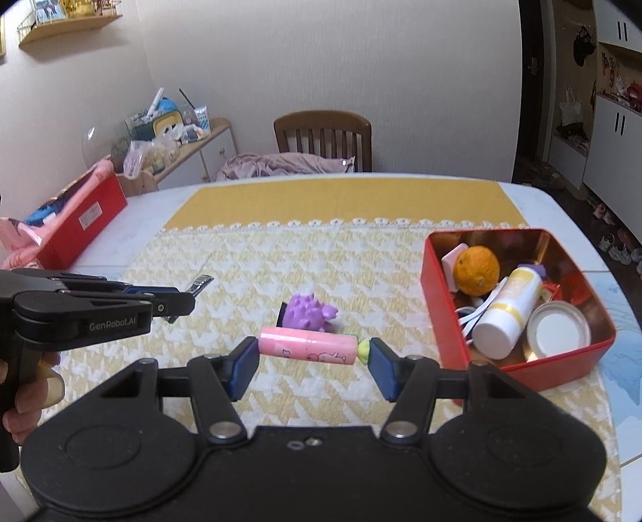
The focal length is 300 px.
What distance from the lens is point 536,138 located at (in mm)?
2173

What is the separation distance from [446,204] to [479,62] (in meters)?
0.920

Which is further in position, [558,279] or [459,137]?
[459,137]

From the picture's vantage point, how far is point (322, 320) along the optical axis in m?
0.290

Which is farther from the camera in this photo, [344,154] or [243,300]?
[344,154]

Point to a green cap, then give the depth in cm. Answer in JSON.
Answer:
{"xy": [363, 351], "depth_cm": 13.8}

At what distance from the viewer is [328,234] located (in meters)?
0.451

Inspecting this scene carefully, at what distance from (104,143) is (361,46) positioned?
101.8 centimetres

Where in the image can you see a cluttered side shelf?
(173, 136)

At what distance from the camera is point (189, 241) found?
1.637ft

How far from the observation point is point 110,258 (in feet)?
1.689

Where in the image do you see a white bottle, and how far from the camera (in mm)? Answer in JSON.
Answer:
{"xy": [506, 313], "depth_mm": 233}

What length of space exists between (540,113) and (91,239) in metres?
3.450

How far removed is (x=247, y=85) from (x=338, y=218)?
971mm

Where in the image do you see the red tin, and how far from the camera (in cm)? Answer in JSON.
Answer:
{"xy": [437, 321], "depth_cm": 28.0}

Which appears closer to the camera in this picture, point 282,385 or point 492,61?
point 282,385

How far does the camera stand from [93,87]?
69.1cm

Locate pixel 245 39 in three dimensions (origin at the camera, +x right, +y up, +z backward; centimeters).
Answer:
(-28.3, 95.5, -91.6)

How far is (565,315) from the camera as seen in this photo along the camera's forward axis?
0.226m

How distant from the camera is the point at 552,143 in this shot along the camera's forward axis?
2005 mm

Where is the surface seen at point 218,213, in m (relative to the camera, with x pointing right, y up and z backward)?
(-0.190, 0.119, -0.556)
